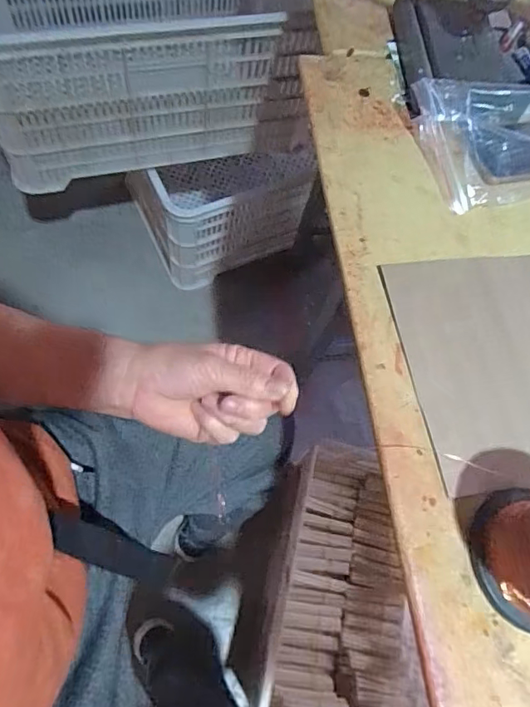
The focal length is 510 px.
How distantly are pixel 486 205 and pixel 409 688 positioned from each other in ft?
2.547

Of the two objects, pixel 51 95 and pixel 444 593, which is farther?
pixel 51 95

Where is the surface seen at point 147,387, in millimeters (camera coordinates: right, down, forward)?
(-84, 23, 361)

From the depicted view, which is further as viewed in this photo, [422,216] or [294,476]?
[294,476]

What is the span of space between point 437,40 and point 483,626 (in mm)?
603

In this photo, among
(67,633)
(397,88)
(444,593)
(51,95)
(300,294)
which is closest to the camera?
(444,593)

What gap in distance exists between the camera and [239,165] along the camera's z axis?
1.365m

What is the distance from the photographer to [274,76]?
2.785 feet

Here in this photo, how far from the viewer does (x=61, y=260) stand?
130.4 cm

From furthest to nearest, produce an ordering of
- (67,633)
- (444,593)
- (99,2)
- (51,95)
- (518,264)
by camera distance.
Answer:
(99,2)
(51,95)
(518,264)
(67,633)
(444,593)

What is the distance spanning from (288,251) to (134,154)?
0.484 m

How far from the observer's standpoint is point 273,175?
55.27 inches

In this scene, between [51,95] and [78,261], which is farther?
[78,261]

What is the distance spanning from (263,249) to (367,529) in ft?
2.240

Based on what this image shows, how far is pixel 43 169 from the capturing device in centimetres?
87.5

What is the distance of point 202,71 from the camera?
2.613ft

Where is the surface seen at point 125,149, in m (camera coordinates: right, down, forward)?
(-0.255, -0.372, 0.886)

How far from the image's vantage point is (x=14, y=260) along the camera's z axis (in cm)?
130.3

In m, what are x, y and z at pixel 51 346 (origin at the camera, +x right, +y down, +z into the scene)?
(-0.166, -0.006, 0.390)

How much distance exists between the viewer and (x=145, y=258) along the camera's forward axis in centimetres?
127.2

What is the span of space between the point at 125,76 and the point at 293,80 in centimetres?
30.2

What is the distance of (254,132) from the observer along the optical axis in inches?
38.51

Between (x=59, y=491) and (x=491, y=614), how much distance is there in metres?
0.387
